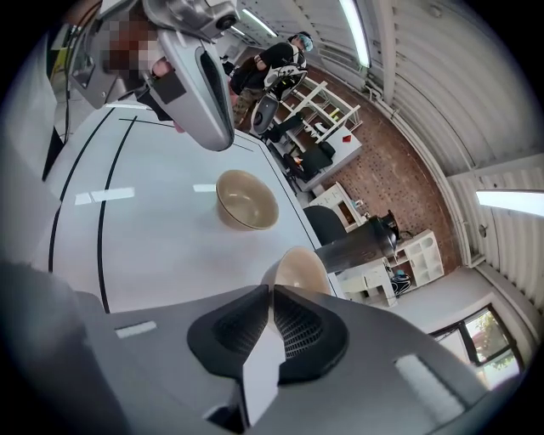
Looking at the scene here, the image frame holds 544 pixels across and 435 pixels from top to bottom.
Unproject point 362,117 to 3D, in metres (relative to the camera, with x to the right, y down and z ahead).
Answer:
(2.038, -2.321, 2.065)

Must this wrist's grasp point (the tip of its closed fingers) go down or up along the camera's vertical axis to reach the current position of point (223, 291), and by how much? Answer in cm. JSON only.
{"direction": "down", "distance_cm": 4.5}

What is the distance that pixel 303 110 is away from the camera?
2.626 m

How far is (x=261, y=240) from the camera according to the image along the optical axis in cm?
25.3

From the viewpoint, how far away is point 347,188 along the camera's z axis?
8.670 ft

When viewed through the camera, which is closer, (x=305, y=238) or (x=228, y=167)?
(x=228, y=167)

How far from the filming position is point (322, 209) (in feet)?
2.533

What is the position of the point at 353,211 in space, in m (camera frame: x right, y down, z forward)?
(1.569, -0.174, 2.237)

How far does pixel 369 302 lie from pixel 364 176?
111.94 inches

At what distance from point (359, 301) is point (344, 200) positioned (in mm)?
2211

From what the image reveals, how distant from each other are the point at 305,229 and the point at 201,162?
13.08 inches

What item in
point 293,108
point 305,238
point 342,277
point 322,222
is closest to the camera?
point 305,238

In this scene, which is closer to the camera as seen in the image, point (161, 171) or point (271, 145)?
point (161, 171)

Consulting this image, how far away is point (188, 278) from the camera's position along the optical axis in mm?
139

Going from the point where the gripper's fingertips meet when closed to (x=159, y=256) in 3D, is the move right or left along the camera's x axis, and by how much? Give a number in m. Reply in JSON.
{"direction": "left", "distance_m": 0.132}

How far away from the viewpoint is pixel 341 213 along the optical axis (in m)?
2.741

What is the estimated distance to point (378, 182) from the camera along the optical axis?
2.196m

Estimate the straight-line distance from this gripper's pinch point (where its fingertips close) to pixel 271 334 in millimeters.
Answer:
139

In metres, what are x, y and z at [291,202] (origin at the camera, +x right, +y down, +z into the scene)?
(0.067, -0.061, 0.420)

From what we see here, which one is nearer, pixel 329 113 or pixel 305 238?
pixel 305 238

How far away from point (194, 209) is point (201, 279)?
0.358 ft

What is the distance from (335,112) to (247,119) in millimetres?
1779

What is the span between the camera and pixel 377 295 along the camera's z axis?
2267mm

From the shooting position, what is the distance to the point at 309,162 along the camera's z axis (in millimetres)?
2166

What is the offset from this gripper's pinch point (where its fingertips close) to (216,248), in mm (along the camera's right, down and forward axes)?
(-77, -11, 79)

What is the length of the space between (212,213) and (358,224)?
2.645m

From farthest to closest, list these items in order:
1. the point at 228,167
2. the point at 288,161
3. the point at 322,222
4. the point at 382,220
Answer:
1. the point at 288,161
2. the point at 322,222
3. the point at 228,167
4. the point at 382,220
